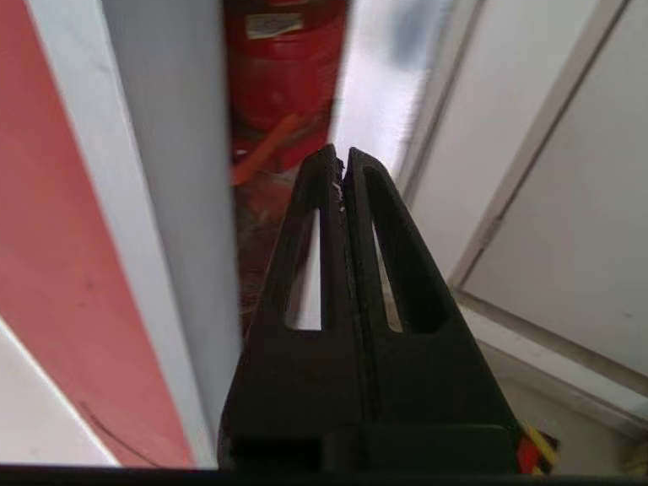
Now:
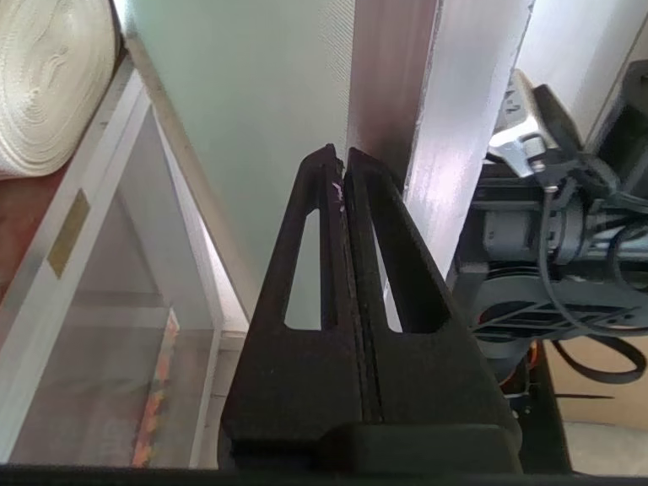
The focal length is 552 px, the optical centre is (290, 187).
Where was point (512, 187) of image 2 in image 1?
out of view
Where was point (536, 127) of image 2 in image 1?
out of view
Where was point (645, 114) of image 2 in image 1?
out of view
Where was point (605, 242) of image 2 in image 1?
out of view
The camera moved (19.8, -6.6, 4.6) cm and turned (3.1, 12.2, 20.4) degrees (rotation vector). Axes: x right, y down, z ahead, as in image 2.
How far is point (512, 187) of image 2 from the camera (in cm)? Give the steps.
Match in image 1: out of view, so can't triangulate
Depth by eye ≈ 32.9 cm
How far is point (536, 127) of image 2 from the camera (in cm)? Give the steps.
Match in image 1: out of view, so can't triangulate
Depth by eye ≈ 26.5 cm
